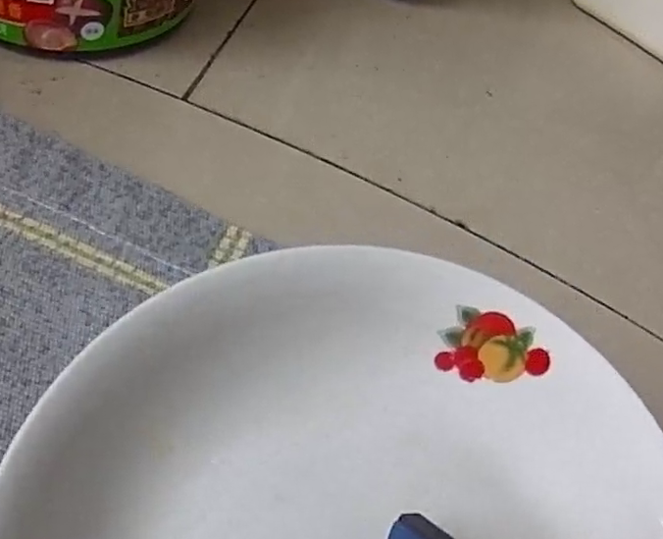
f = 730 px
### Pixel column 630, row 109 — depth? (Unit: cm) Leave out the unit.
33.6

### Depth order question: does pixel column 274, row 488 come after pixel column 392, row 187 going away from the camera? True or false?
false

### depth from camera for pixel column 271, row 104
(Unit: cm) Leave out the unit.
25.1

### Quick one: how much further out is pixel column 478, row 83 than pixel column 365, row 431? (Unit: cm) Leave out the unit.
12.8

